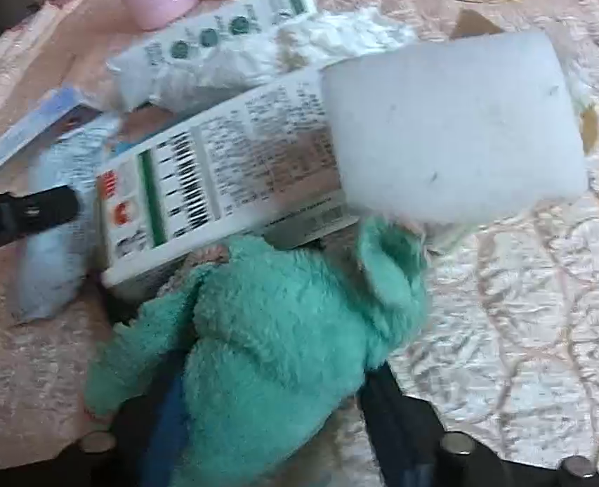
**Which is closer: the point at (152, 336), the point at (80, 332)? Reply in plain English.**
The point at (152, 336) is closer.

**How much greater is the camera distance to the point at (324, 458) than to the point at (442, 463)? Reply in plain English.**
About 1.7 inches.

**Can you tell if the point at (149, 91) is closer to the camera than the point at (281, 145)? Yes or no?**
No

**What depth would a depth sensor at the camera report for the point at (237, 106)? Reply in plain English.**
Approximately 4.9 inches.

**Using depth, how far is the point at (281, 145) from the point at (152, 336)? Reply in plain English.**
I get 2.4 inches.

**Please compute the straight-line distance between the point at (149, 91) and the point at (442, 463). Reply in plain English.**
approx 8.2 inches

